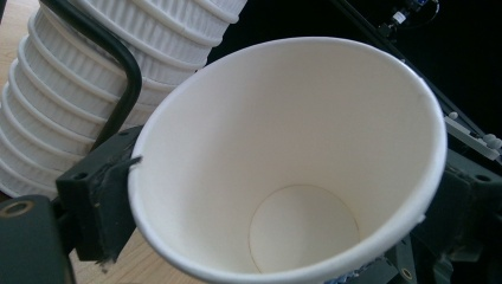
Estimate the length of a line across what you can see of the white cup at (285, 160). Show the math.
Real size ≈ 8.0 cm
Endpoints: (142, 160), (444, 160)
Apparent size = 444 − 142 = 302 px
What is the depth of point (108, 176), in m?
0.07
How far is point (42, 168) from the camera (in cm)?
13.5
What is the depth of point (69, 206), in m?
0.07
